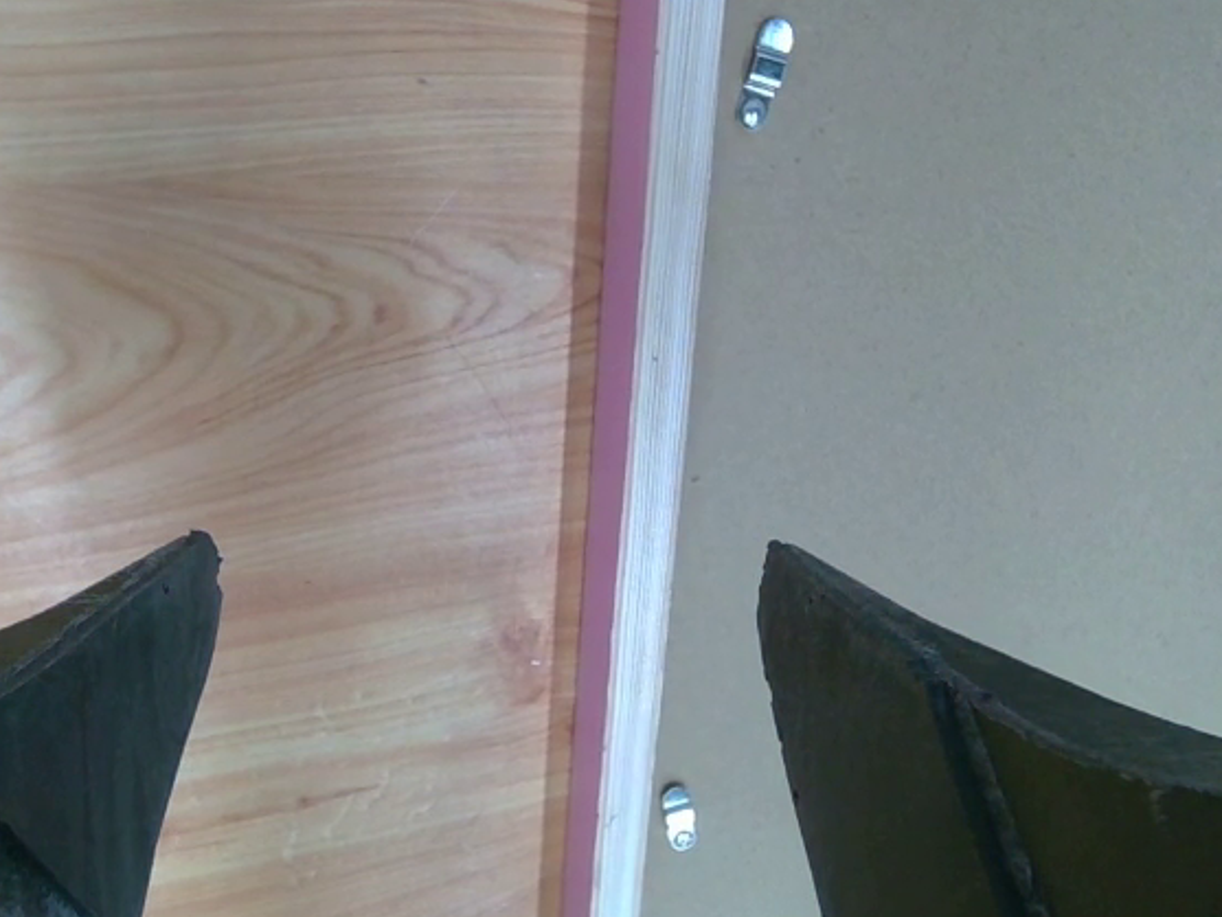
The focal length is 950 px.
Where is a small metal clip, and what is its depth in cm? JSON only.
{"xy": [775, 34], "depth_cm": 21.9}
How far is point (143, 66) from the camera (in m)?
0.185
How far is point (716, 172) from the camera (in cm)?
22.5
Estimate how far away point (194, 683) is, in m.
0.139
